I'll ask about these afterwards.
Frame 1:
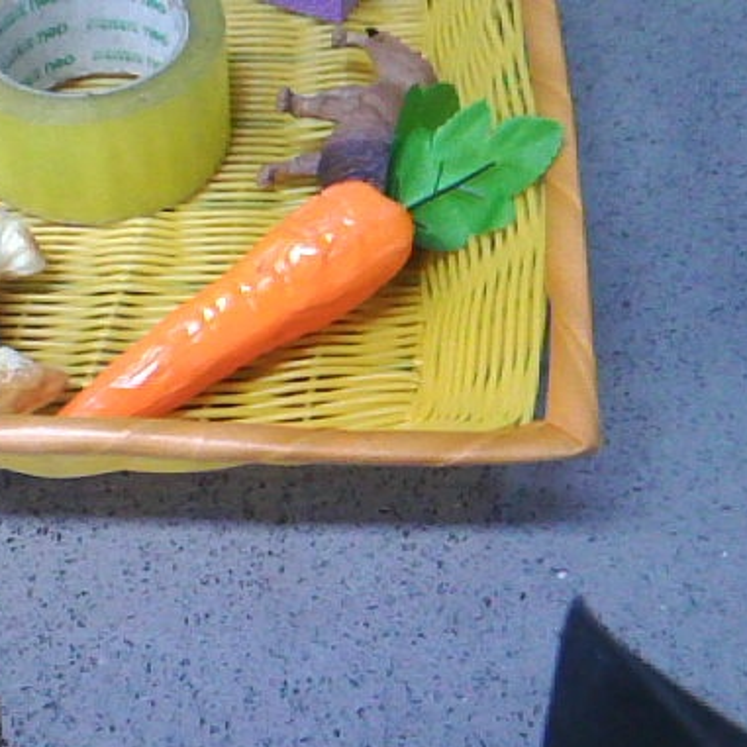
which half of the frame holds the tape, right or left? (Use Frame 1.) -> left
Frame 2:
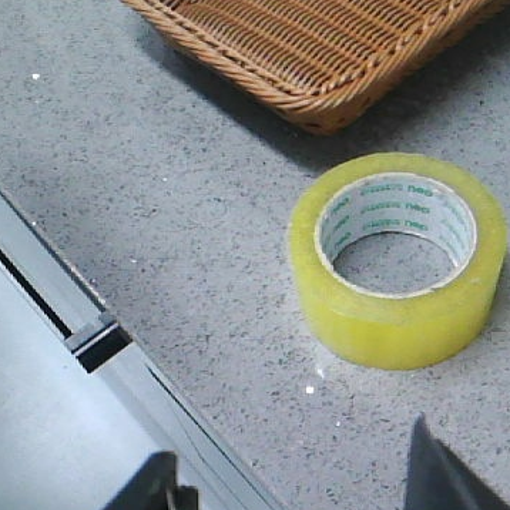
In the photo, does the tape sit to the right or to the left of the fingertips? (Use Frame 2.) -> right
